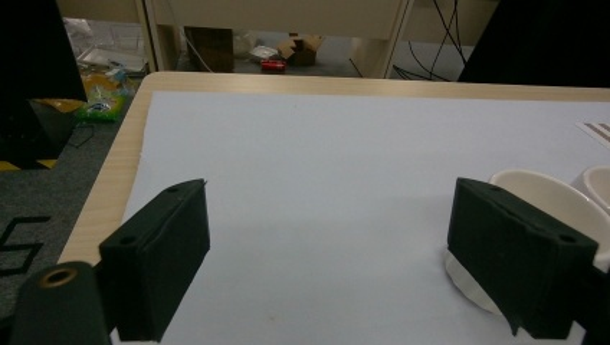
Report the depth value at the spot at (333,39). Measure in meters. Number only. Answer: 2.39
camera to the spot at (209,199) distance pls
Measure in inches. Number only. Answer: 9
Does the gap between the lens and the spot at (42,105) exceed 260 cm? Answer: Nope.
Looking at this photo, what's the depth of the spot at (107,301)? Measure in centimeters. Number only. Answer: 6
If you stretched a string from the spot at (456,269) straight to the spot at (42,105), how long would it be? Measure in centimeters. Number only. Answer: 174
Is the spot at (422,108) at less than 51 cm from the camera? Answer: Yep.
